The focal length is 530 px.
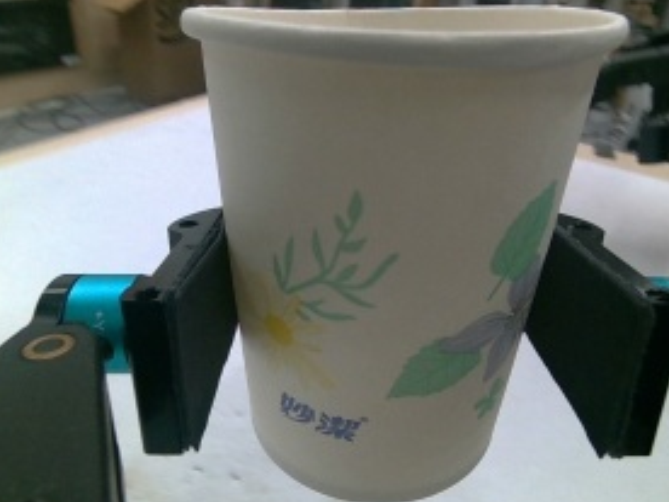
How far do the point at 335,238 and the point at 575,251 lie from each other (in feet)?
0.141

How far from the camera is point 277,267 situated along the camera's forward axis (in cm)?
7.7

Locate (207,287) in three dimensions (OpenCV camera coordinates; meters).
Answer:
(-0.020, 0.006, 0.084)

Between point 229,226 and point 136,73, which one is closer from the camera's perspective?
point 229,226

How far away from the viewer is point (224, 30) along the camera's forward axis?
0.066 meters

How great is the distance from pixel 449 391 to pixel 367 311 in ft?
0.068

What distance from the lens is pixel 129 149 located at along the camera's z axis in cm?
44.9

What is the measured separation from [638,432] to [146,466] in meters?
0.172

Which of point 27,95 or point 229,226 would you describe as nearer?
point 229,226

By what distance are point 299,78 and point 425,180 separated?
19 millimetres

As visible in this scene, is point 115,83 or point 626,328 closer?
point 626,328

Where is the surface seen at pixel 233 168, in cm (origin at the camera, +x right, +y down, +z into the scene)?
(-1.5, -1.2, 7.7)

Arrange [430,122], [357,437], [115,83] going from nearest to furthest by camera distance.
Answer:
1. [430,122]
2. [357,437]
3. [115,83]

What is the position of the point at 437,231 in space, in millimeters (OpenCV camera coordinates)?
(13, -2, 67)

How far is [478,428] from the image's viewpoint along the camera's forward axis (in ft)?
0.298

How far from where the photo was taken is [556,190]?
7.4cm

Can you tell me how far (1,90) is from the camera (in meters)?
2.348

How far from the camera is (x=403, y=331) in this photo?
2.92 inches

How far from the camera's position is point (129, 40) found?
244.3 cm

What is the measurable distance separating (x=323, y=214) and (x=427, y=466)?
0.156 feet

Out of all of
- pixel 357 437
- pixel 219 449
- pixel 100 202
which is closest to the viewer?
pixel 357 437

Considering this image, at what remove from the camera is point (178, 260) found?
82mm
